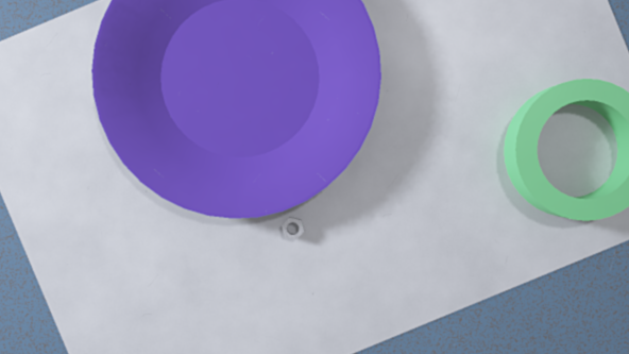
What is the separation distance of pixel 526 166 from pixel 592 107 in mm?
80

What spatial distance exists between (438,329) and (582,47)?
258 mm

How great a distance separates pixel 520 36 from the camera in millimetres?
411

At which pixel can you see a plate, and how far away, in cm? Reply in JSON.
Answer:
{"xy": [236, 90], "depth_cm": 40.9}

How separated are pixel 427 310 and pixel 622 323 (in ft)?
0.523

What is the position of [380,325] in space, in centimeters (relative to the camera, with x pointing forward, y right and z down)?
(41.6, 5.4, 12.2)

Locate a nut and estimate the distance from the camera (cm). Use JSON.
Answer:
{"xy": [289, 234], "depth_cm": 40.6}

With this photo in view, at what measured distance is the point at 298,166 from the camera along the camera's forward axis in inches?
15.81

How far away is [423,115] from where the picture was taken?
1.354ft

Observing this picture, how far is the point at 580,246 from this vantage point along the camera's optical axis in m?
0.413

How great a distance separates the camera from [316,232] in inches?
16.33

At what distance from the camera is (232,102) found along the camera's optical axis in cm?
40.9

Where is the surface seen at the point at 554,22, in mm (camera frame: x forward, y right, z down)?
(411, 195, -125)

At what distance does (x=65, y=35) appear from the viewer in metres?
0.414

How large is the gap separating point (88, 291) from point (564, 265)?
39.0 cm

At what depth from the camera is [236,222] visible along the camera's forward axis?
415 mm

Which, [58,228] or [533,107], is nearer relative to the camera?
[533,107]
